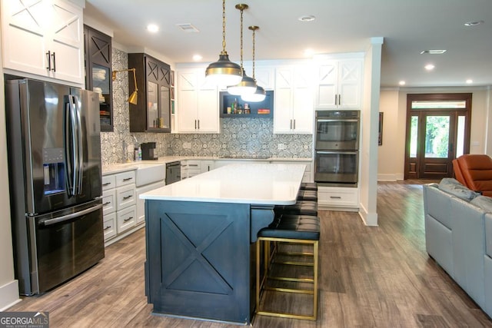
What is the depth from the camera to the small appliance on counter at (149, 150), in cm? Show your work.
Edges: (149, 141), (149, 160)
Real size parallel to the image plane ~ 28.4 cm
Size in the image = 160 - 141 = 19 px
Focal length ~ 350 px
Distance = focal length * real size / size in the image = 350 * 28.4 / 19 = 523.2 cm
